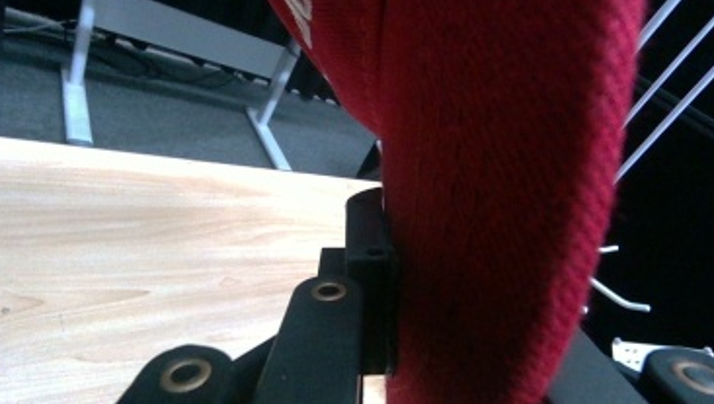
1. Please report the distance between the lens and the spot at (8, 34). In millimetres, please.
1530 millimetres
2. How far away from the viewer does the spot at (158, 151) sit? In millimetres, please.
1455 millimetres
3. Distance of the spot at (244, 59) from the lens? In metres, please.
1.690 metres
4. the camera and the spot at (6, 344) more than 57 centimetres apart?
no
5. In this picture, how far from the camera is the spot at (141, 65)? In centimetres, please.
184.4 centimetres
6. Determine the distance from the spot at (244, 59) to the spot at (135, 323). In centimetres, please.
154.2 centimetres
